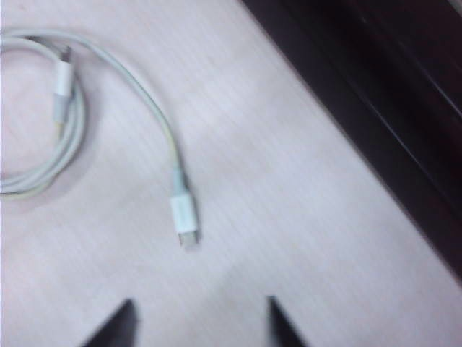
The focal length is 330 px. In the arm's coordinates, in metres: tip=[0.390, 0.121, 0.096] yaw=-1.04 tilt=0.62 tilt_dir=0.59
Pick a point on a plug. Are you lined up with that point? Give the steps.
Plug: at (183, 216)
Going straight down, the gripper lands at: (222, 262)
Gap right in the image ≈ -0.018 m
Gap up in the image ≈ 0.021 m
Image right, in the arm's axes = (cos(yaw), sin(yaw)) = (cos(-1.04), sin(-1.04)) = (0.506, -0.862)
Image up, in the arm's axes = (-sin(yaw), cos(yaw)) = (0.862, 0.506)
Move = gap right × image right + gap up × image up = -0.018 × (0.506, -0.862) + 0.021 × (0.862, 0.506) = (0.009, 0.026) m
Target = tip + move = (0.390, 0.121) + (0.009, 0.026) = (0.399, 0.147) m
Distance to move = √(0.009² + 0.026²) = 0.028 m
Lined up (within 0.02 m)? 0.028 ≥ 0.02, so no
